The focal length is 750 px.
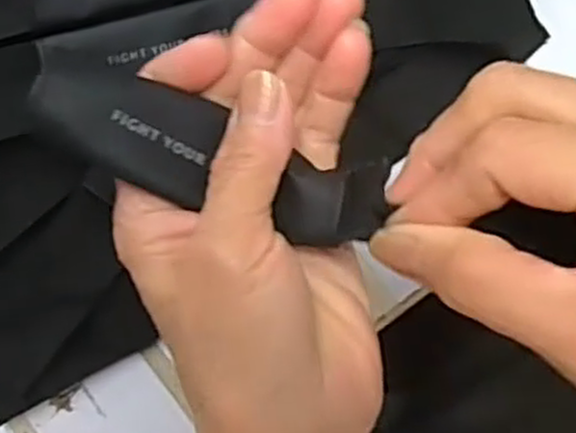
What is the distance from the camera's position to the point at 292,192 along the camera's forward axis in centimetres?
22.9

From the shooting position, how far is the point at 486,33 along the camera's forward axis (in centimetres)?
35.6

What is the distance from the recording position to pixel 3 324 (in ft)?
1.086

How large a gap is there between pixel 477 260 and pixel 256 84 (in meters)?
0.079

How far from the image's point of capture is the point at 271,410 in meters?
0.208

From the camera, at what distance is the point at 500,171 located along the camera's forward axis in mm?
195

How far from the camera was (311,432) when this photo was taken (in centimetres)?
21.8

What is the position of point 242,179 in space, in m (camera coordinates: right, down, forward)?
(-0.014, -0.011, 0.217)

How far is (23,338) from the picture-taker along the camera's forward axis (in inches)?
13.08

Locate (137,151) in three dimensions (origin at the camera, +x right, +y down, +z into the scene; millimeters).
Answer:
(-46, -19, 222)

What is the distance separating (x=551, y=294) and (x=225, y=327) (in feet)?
0.254

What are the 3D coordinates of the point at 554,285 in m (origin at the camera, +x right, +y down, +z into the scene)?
(0.060, 0.015, 0.195)

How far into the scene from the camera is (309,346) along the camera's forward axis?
216 millimetres

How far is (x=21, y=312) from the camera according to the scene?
0.329m
